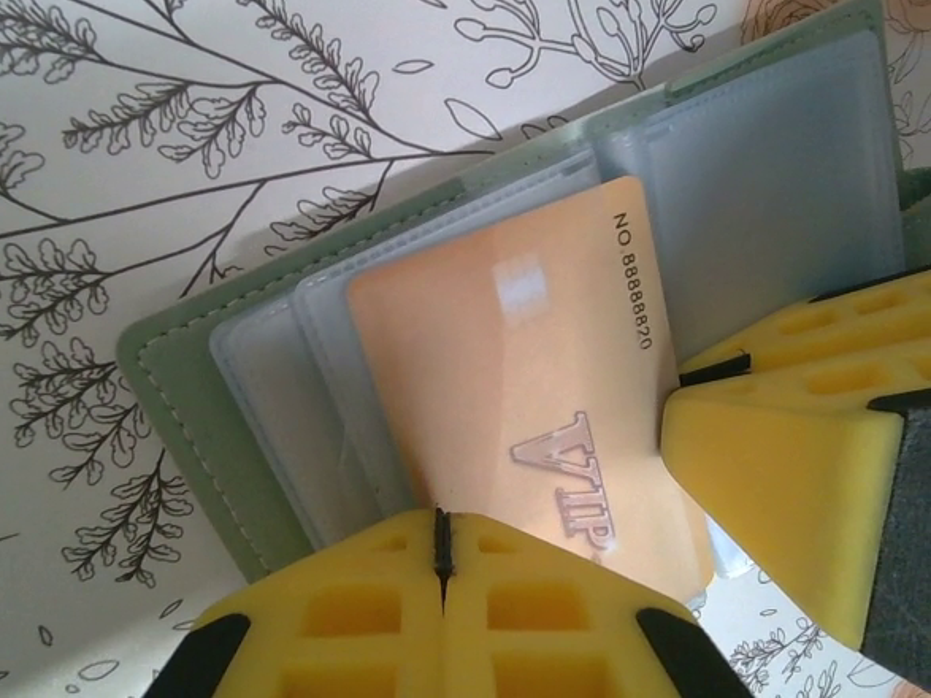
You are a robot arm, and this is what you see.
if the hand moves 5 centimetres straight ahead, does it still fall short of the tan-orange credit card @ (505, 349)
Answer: No.
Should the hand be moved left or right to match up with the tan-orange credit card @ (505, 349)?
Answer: Right.
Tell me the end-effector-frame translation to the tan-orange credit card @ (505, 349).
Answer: Right by 1.0 centimetres, up by 2.3 centimetres, forward by 2.0 centimetres.
